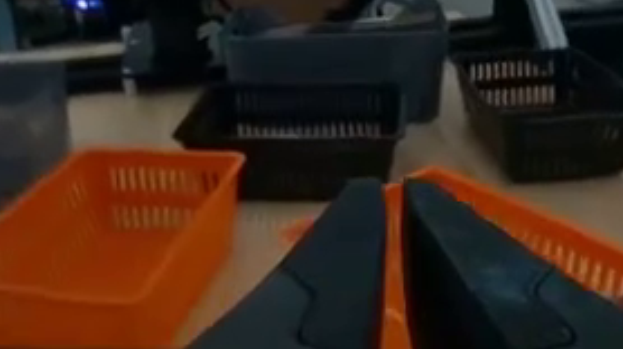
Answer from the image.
<question>The black basket at column 328, row 151 doesn't move. Which way, right or left, does the orange basket at column 79, row 276 need to travel in the image to reach it?
A. right
B. left</question>
<answer>A</answer>
<question>In terms of width, is the black basket at column 328, row 151 smaller than 10 cm?
A. Yes
B. No</question>
<answer>B</answer>
<question>which way does the orange basket at column 79, row 276 move in the image to get to the black basket at column 328, row 151, up or down?
A. down
B. up</question>
<answer>B</answer>
